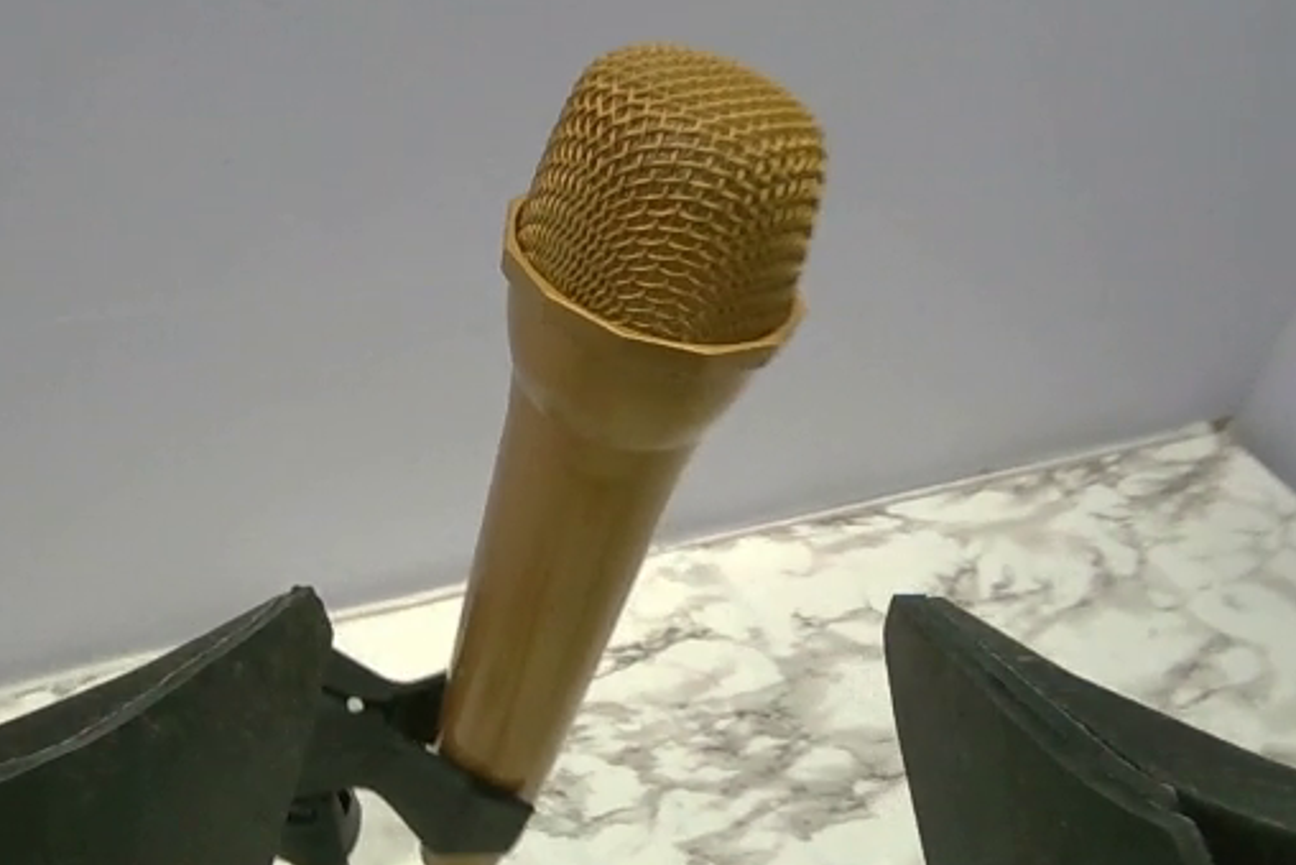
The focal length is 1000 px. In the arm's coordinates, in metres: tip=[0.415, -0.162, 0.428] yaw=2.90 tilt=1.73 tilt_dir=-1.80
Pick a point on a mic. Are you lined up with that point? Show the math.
Mic: at (662, 223)
Spot straight below the gripper: below the picture
Error right in the picture: about 0.004 m
Error up in the picture: about 0.031 m
Picture right, in the arm's axes = (cos(yaw), sin(yaw)) = (cos(2.90), sin(2.90)) = (-0.971, 0.239)
Picture up, in the arm's axes = (-sin(yaw), cos(yaw)) = (-0.239, -0.971)
Move = error right * picture right + error up * picture up = 0.004 * (-0.971, 0.239) + 0.031 * (-0.239, -0.971) = (-0.011, -0.029) m
Goal = tip + move = (0.415, -0.162) + (-0.011, -0.029) = (0.404, -0.191) m
Length of the move = sqrt((-0.011)^2 + (-0.029)^2) = 0.031 m
Lined up (within 0.02 m)? 0.031 >= 0.02, so no
